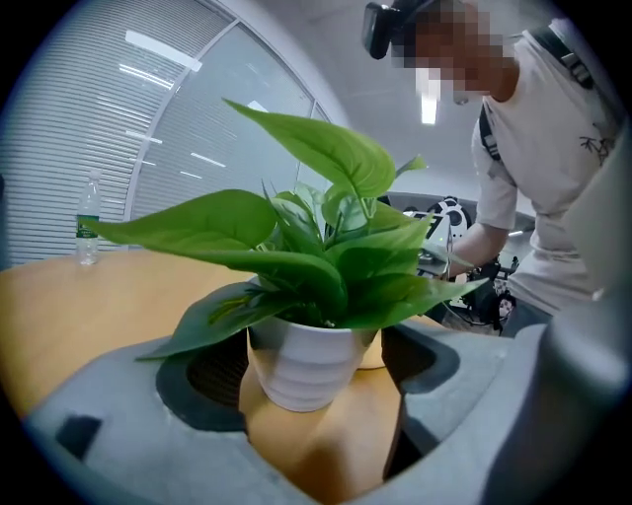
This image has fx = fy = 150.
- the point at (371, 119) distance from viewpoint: 207.2 cm
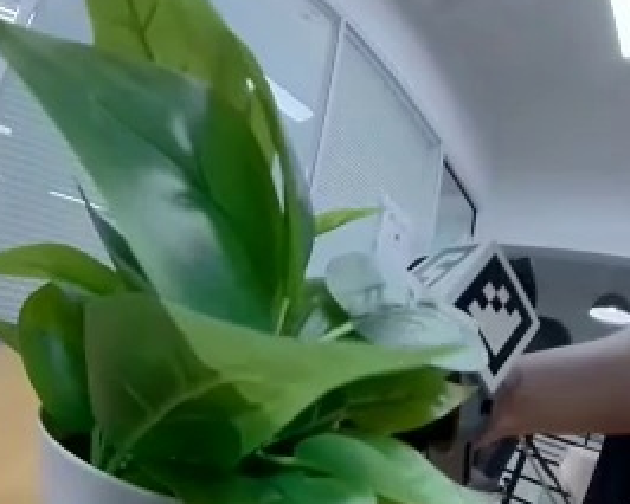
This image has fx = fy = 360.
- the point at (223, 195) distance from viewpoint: 10.4 cm
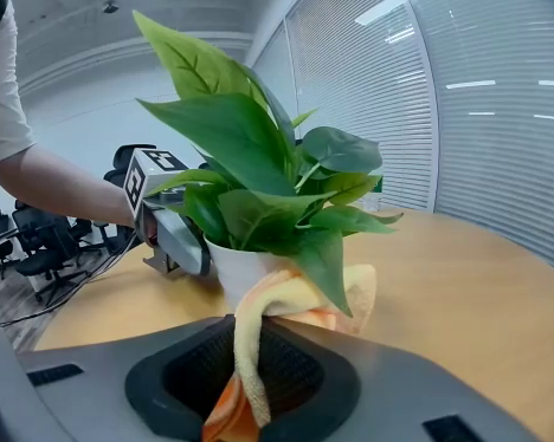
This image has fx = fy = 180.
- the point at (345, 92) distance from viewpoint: 100.4 cm
